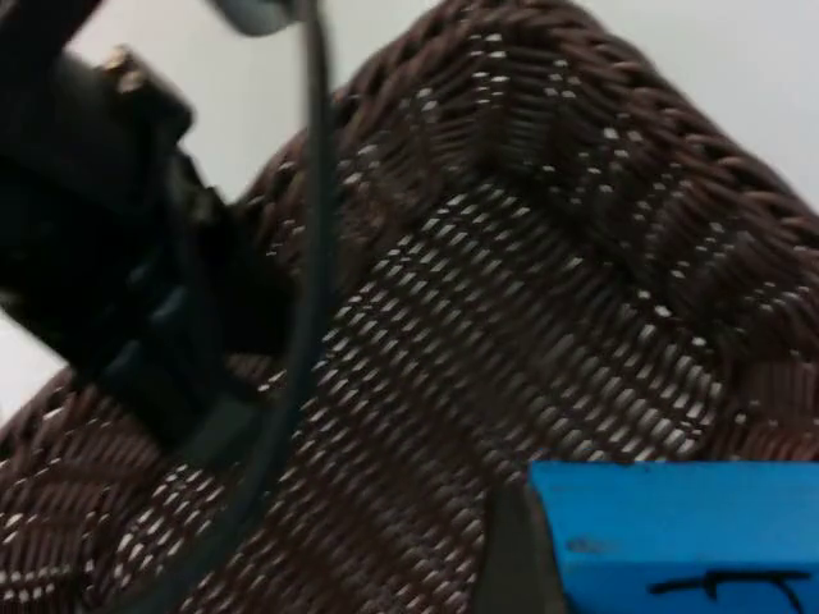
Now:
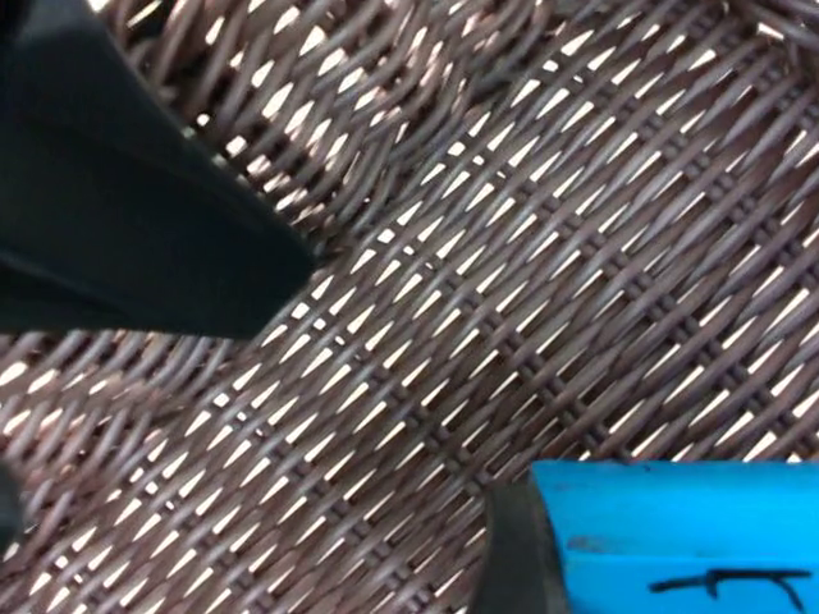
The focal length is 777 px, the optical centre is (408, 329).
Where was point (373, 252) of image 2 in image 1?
[349, 307]
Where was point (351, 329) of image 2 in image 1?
[336, 348]
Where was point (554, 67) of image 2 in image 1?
[446, 211]
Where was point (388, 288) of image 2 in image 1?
[357, 325]
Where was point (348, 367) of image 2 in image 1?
[334, 370]
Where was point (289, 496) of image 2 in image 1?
[300, 442]
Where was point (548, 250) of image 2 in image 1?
[444, 306]
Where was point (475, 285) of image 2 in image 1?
[405, 325]
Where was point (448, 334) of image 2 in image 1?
[390, 352]
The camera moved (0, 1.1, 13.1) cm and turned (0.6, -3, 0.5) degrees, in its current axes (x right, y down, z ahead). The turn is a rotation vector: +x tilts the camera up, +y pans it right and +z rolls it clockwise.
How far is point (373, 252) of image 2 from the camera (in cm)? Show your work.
In image 1: (349, 307)
Lens distortion: small
Without the rotation = (349, 307) rotated by (-0.6, 3, -0.5) degrees = (390, 316)
Parallax in y = 316 − 252 = 64 px
Pixels from centre = 316 − 329 = -13 px
Depth = (focal length × move down − pixels from centre × move ahead) ÷ parallax = (777 × 1.1 − (-13) × 13.1) ÷ 64 = (854.7 − (-170.3)) ÷ 64 = 1025 ÷ 64 = 16.0 cm
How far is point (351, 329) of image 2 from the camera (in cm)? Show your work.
In image 1: (336, 348)
Lens distortion: small
Without the rotation = (336, 348) rotated by (-0.6, 3, -0.5) degrees = (377, 357)
Parallax in y = 357 − 329 = 28 px
Pixels from centre = 357 − 329 = 28 px
Depth = (focal length × move down − pixels from centre × move ahead) ÷ parallax = (777 × 1.1 − 28 × 13.1) ÷ 28 = (854.7 − 366.8) ÷ 28 = 487.9 ÷ 28 = 17.4 cm
